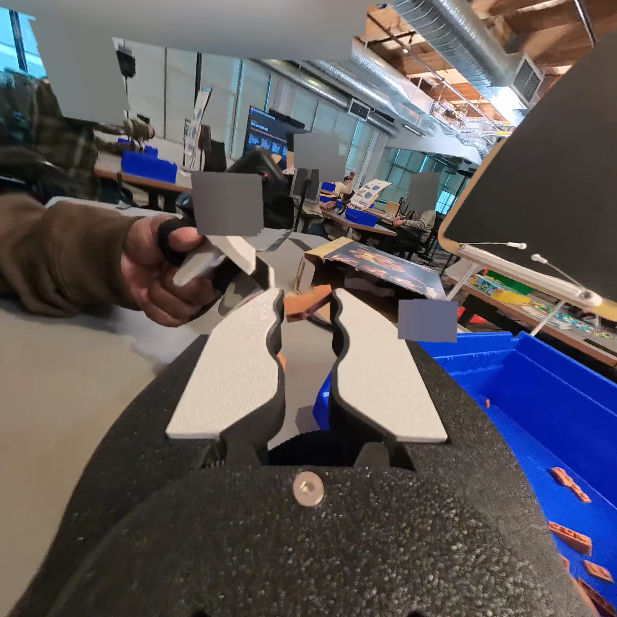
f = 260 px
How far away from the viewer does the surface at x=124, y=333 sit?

0.282 m

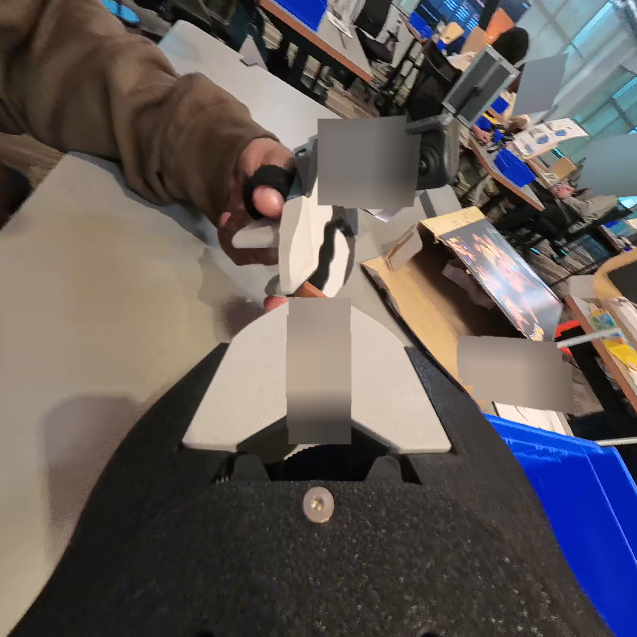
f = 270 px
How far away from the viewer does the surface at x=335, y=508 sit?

0.050 m

